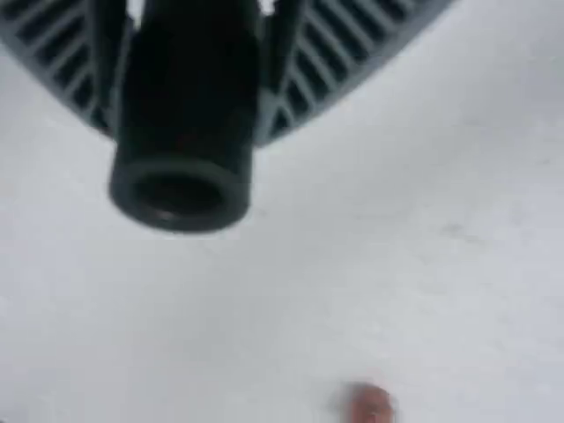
Q: Which one is more distant from the lens: point (354,404) or point (204,15)? Reply in plain English.
A: Point (354,404) is further away.
Q: How much is the distance from point (202,36) to the black sleeve @ (180,168), in m? Reply in plain English.
A: About 0.029 m, straight-line.
Q: What's the depth of the black sleeve @ (180,168) in this frame, in m? Reply in plain English.
A: 0.079 m or so.
Q: Distance of point (196,187) from the lens, in m? Reply in plain English.
A: It's 0.091 m away.
Q: How far is point (229,63) away from point (204,15), in m? Reply in plain English.
A: It's about 0.012 m.
Q: So how far away from us is point (202,36) in this picture, in m? Reply in plain English.
A: 0.085 m, roughly.
Q: distance camera point (188,124)
Give it in m. Reply in plain English.
A: About 0.079 m.
Q: Give me the range from the camera to point (166,182). Give it in m. Reply in plain English.
A: About 0.092 m.
